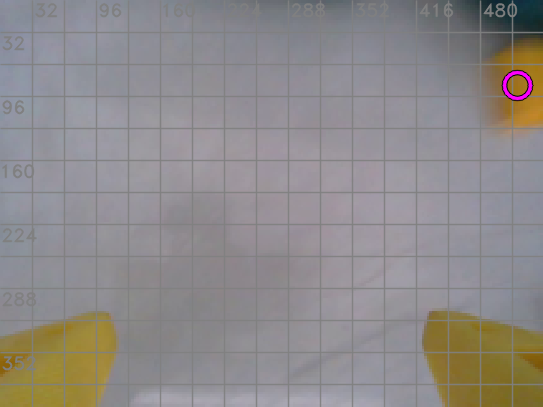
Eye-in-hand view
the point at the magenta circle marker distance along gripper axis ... 11.3 centimeters
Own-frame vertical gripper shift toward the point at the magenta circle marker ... up
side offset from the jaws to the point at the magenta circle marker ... 13.0 centimeters right
